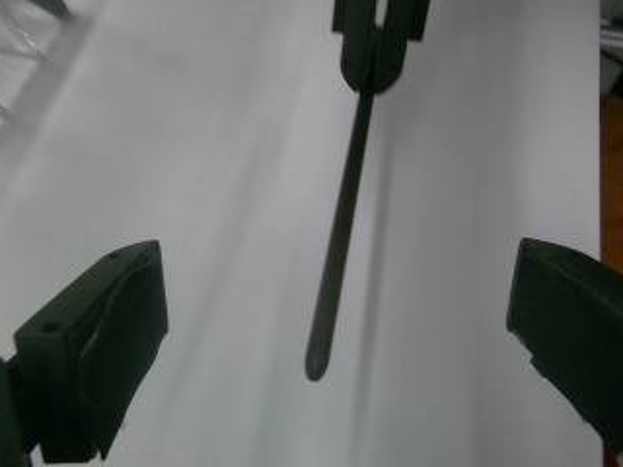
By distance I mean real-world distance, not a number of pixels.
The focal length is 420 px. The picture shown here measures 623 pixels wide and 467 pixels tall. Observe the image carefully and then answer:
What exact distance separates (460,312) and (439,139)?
9.5 cm

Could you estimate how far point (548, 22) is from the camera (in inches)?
10.60

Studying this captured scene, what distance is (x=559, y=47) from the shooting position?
0.859ft

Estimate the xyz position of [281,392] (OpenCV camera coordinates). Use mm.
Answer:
(-13, 69, 183)

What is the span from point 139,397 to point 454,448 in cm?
13.6

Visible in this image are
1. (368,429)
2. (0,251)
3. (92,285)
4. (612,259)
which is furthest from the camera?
(612,259)

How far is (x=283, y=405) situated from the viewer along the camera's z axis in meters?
0.18

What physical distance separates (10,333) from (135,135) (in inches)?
4.58

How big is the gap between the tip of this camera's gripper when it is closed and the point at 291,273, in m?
0.09

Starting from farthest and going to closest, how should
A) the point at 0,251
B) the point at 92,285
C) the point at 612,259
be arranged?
1. the point at 612,259
2. the point at 0,251
3. the point at 92,285

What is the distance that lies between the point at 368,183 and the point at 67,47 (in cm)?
20.1

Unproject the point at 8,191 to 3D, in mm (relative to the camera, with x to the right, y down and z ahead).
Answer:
(-159, -22, 214)

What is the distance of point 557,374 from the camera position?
8.1 cm

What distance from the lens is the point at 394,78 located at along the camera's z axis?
6.17 inches

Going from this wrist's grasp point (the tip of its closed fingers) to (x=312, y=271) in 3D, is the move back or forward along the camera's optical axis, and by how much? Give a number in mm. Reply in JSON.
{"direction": "forward", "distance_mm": 90}

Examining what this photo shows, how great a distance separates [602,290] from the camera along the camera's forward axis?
0.07m

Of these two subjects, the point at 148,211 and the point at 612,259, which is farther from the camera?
the point at 612,259

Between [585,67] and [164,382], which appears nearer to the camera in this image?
[164,382]

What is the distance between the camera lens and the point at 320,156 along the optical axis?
0.748ft

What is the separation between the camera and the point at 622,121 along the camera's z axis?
0.30 metres

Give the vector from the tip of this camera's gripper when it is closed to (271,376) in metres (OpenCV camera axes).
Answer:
(-0.023, 0.055, 0.072)

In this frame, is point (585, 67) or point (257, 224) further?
point (585, 67)

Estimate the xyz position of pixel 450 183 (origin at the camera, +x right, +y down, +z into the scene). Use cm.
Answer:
(7.3, -2.6, 22.4)

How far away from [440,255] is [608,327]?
14.0 cm

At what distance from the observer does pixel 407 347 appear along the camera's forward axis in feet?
0.63

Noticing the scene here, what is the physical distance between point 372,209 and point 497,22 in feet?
0.51

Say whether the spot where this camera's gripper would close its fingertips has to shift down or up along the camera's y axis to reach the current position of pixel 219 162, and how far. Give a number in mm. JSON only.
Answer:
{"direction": "up", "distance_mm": 46}
